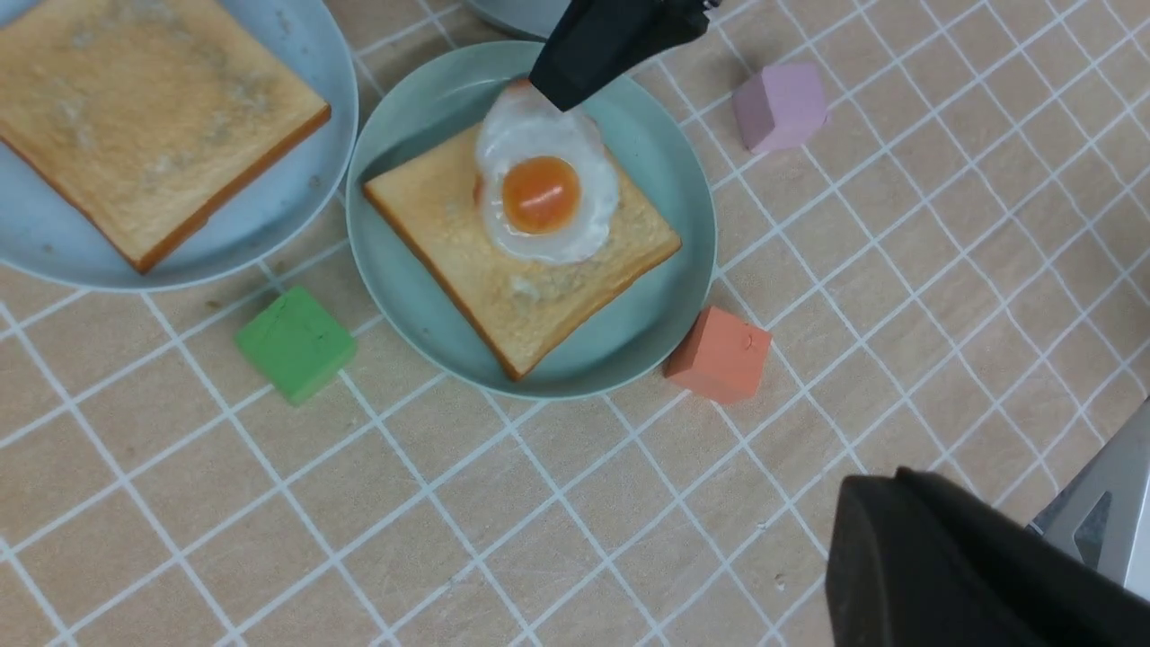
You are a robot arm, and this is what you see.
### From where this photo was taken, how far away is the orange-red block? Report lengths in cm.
39.5

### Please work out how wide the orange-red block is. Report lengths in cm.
4.2

